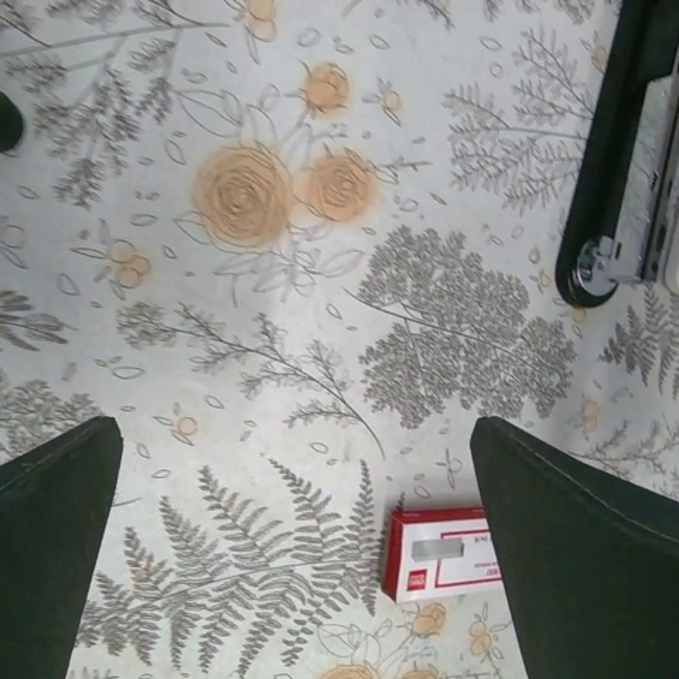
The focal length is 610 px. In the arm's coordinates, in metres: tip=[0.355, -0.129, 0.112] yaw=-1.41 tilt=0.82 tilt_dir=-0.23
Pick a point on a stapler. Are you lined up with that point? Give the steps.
Stapler: at (641, 236)
Going straight down, the gripper lands at: (207, 362)
Offset right in the picture ~ 0.191 m
Offset up in the picture ~ 0.052 m
Picture right, in the arm's axes = (cos(yaw), sin(yaw)) = (cos(-1.41), sin(-1.41)) = (0.160, -0.987)
Picture up, in the arm's axes = (-sin(yaw), cos(yaw)) = (0.987, 0.160)
Move = offset right * picture right + offset up * picture up = 0.191 * (0.160, -0.987) + 0.052 * (0.987, 0.160) = (0.082, -0.180) m
Goal = tip + move = (0.355, -0.129) + (0.082, -0.180) = (0.437, -0.309) m
Length of the move = sqrt(0.082**2 + (-0.180)**2) = 0.198 m
Lined up (within 0.02 m)? 0.198 >= 0.02, so no
